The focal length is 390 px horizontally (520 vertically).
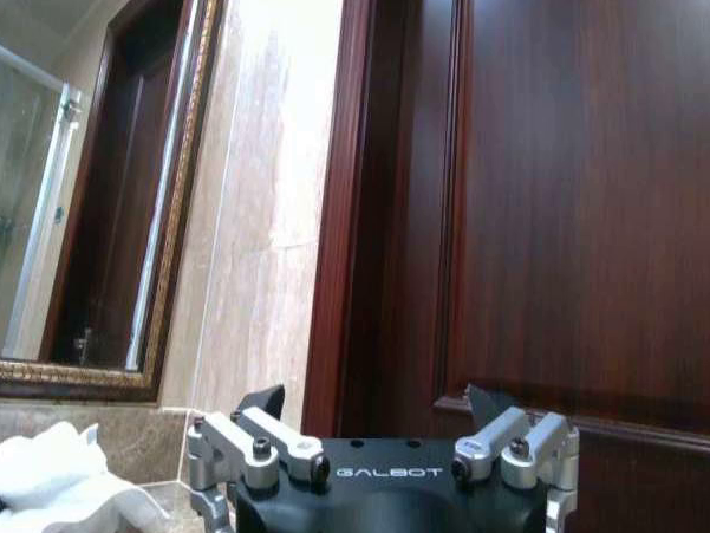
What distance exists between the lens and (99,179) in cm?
161.1

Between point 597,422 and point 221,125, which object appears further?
point 221,125

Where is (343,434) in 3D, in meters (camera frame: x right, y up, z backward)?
(-0.019, -0.206, -0.628)

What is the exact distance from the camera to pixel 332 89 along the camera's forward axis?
0.799 m

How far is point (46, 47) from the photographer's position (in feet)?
6.720

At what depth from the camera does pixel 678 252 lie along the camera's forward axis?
0.469m

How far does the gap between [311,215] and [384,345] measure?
0.239m

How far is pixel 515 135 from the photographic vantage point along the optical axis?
0.632 meters

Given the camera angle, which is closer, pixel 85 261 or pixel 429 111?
pixel 429 111

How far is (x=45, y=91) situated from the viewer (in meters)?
1.912

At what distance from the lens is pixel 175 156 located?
0.877 m

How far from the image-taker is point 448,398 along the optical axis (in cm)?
61.2

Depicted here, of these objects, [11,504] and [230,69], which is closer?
[11,504]

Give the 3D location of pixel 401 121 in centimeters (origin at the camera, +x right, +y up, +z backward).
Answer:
(9.5, 22.5, -79.2)

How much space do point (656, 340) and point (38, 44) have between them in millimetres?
2728

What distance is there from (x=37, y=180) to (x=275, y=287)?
1787 mm

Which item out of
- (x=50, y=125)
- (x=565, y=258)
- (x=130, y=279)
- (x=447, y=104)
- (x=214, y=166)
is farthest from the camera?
(x=50, y=125)

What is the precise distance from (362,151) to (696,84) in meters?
0.479

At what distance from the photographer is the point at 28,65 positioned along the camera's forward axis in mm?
1868

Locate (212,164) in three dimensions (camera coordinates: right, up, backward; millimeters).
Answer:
(-369, 197, -995)

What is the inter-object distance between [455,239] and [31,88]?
2.225 meters

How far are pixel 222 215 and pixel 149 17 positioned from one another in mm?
967

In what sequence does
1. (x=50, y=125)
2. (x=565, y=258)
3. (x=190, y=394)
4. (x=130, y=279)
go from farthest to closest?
1. (x=50, y=125)
2. (x=130, y=279)
3. (x=190, y=394)
4. (x=565, y=258)
